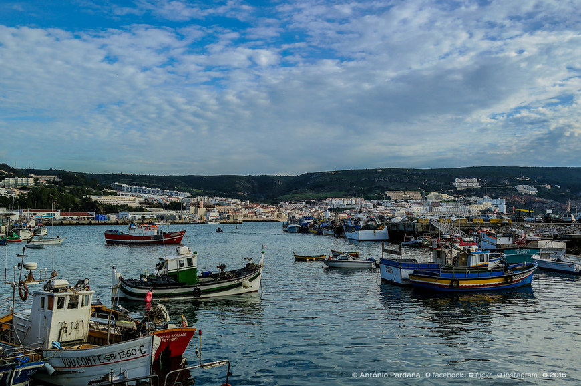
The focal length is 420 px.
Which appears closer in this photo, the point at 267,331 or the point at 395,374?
the point at 395,374

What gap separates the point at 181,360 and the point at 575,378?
13.0 metres

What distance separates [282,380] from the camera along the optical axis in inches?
522

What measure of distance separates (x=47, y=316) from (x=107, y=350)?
2549 millimetres

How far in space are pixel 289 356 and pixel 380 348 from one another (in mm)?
3627

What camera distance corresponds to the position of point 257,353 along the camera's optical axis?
51.7 feet

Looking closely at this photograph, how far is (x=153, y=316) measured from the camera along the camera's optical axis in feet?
46.2

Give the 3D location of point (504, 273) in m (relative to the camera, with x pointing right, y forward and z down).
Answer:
(14.49, 28.28, 5.45)

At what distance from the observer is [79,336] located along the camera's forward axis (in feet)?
42.5

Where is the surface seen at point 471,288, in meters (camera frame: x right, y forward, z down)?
(11.89, 27.39, 6.24)

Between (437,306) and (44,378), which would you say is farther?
(437,306)

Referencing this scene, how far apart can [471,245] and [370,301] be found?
31.1 ft

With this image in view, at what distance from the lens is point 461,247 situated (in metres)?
29.0

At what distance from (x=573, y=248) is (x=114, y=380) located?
51.3 metres

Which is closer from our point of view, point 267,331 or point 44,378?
point 44,378

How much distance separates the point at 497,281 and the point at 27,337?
26729 millimetres

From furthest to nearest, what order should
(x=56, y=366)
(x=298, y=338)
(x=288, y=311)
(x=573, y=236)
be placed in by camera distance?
(x=573, y=236)
(x=288, y=311)
(x=298, y=338)
(x=56, y=366)

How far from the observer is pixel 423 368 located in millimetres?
14180

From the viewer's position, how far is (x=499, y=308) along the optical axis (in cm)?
2361

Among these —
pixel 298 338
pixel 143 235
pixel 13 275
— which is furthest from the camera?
pixel 143 235

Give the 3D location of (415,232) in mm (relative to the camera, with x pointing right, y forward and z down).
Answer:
(21953, 73625, 7004)

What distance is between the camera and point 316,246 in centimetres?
6825

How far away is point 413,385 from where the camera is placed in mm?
12789
